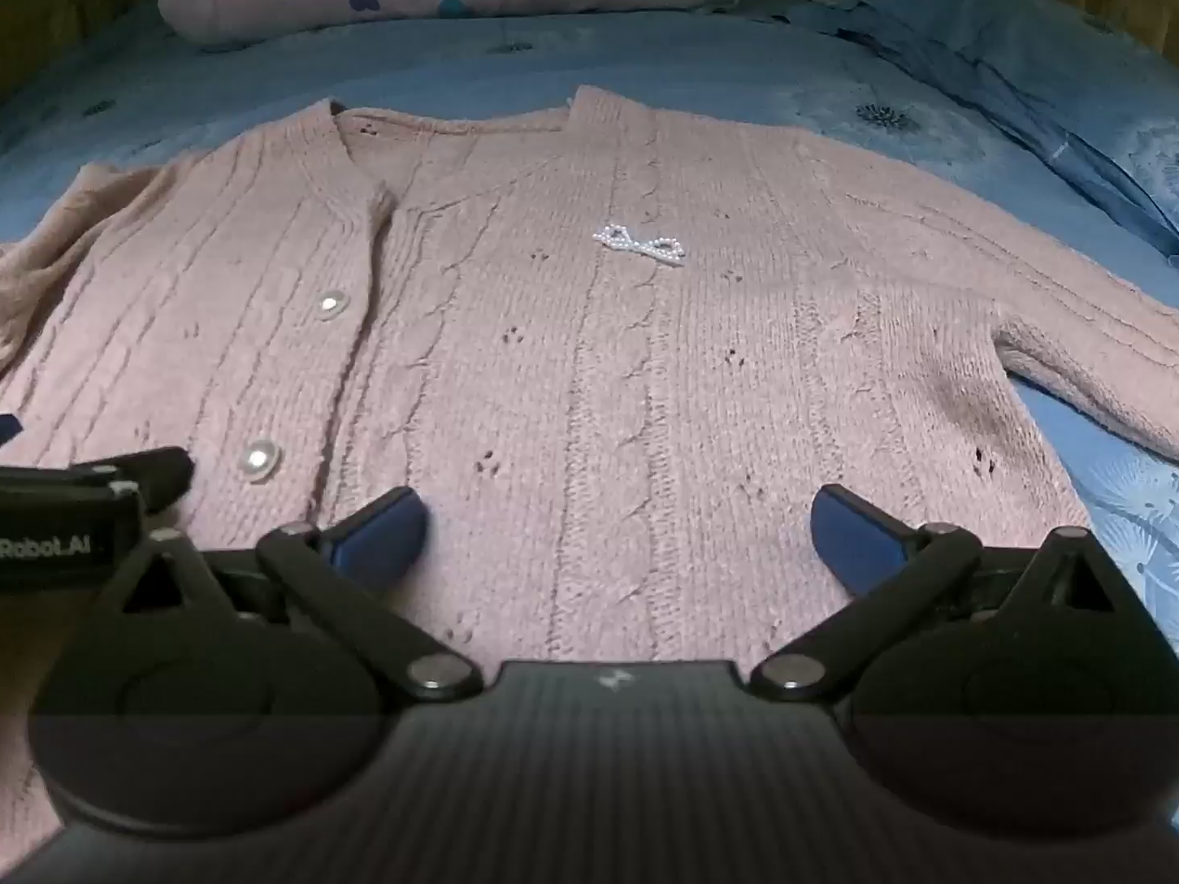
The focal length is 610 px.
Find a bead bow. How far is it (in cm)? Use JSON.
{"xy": [639, 245], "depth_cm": 24.0}
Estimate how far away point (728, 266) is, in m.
0.23
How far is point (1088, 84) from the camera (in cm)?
35.5
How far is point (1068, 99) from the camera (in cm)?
35.9
